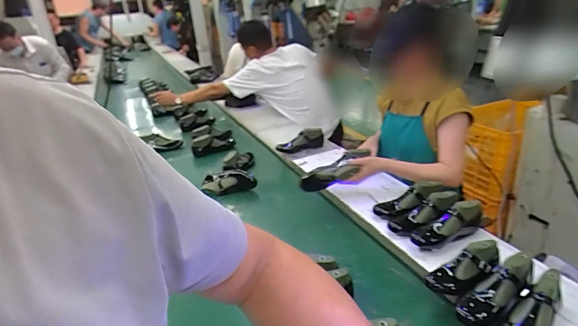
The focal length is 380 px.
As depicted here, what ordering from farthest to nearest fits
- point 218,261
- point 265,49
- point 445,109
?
point 265,49 → point 445,109 → point 218,261

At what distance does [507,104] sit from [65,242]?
2534mm

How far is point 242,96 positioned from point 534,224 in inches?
72.89

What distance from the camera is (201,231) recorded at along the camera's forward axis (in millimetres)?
304

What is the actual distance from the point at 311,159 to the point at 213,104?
146.7 cm

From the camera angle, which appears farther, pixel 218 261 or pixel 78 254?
pixel 218 261

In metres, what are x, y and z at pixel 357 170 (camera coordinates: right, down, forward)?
(0.230, 0.024, 1.268)

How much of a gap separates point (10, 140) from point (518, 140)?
200.2 cm

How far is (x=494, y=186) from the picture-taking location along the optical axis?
2.017 m

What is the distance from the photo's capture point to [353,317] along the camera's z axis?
352 millimetres

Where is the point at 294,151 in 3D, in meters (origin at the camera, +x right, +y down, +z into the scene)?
(0.028, -0.054, 1.766)

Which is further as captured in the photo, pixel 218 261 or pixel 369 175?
pixel 369 175

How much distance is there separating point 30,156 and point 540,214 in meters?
1.967

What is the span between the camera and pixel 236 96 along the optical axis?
269.1cm

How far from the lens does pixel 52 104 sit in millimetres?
213

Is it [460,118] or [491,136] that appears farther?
[491,136]

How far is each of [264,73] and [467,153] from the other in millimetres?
1304

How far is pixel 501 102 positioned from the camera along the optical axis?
2.339 meters

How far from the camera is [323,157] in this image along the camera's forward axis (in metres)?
1.678

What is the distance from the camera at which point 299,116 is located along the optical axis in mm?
2382

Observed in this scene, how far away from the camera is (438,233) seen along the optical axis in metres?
0.982

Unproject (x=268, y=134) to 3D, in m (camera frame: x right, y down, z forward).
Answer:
(-0.118, -0.168, 2.186)

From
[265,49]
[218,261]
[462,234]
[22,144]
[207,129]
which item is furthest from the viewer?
[265,49]
